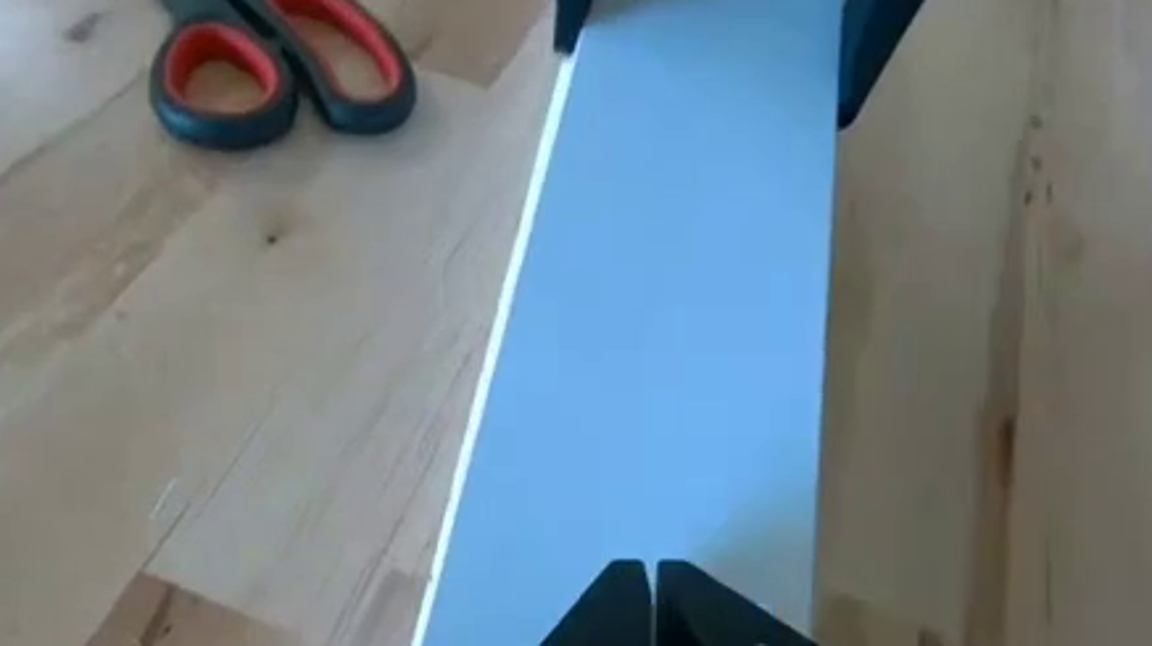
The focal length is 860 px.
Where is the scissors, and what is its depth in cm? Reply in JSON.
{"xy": [233, 9], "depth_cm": 25.4}
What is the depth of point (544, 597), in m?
0.114
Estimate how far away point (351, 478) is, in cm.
18.6
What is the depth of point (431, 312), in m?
0.215
